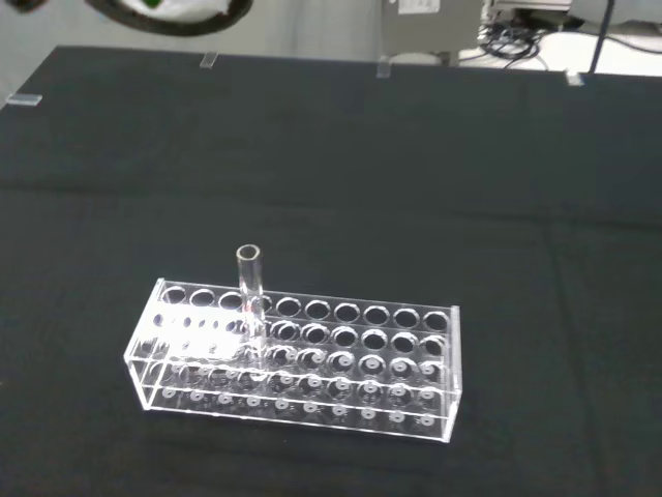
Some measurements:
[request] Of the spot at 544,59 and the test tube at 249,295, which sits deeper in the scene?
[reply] the spot at 544,59
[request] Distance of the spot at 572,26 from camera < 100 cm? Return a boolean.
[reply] false
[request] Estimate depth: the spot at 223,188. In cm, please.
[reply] 73.6 cm
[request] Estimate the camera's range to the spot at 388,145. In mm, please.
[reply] 802 mm
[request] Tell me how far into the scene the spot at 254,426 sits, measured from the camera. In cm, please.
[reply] 51.7 cm
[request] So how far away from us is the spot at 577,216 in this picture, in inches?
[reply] 27.8 in
